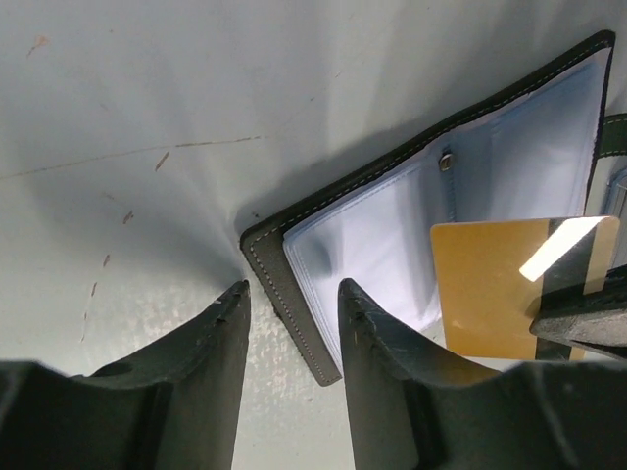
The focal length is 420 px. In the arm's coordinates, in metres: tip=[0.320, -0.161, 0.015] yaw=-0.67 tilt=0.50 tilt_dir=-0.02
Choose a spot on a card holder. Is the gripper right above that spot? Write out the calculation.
Card holder: at (262, 242)
Going straight down, the gripper lands at: (285, 282)
Error right in the image ≈ -0.008 m
Error up in the image ≈ 0.019 m
Image right, in the arm's axes = (cos(yaw), sin(yaw)) = (cos(-0.67), sin(-0.67)) = (0.784, -0.621)
Image up, in the arm's axes = (-sin(yaw), cos(yaw)) = (0.621, 0.784)
Move = error right × image right + error up × image up = -0.008 × (0.784, -0.621) + 0.019 × (0.621, 0.784) = (0.006, 0.020) m
Target = tip + move = (0.320, -0.161) + (0.006, 0.020) = (0.326, -0.141) m
Distance to move = √(0.006² + 0.020²) = 0.021 m
Lined up (within 0.02 m)? 0.021 ≥ 0.02, so no
